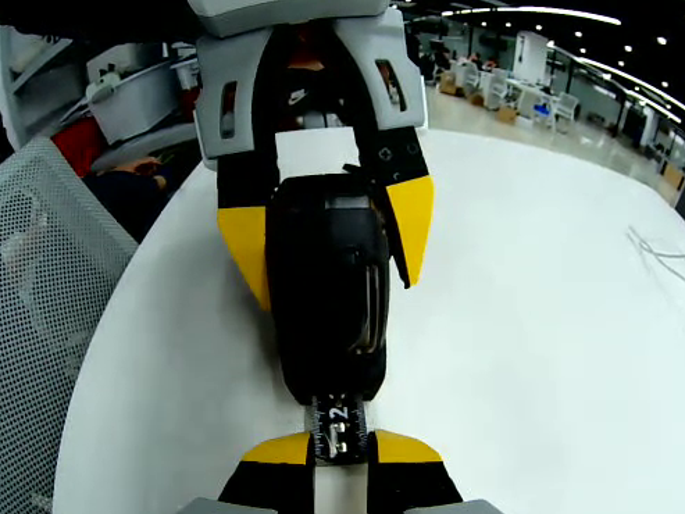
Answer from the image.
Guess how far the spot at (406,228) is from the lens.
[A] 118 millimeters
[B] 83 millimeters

A

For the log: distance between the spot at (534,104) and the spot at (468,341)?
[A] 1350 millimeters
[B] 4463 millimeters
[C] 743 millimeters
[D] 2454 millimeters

B

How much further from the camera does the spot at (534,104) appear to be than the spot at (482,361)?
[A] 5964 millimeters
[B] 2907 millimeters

B

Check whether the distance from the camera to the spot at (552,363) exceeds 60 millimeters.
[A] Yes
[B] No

A

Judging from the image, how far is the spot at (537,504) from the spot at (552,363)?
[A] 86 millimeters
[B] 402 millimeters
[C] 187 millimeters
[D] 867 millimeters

A

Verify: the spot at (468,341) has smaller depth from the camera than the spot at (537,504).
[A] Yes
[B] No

B

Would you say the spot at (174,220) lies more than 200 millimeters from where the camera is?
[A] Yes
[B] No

A

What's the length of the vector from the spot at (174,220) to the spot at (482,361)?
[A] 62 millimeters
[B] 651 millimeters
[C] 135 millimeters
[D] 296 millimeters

D

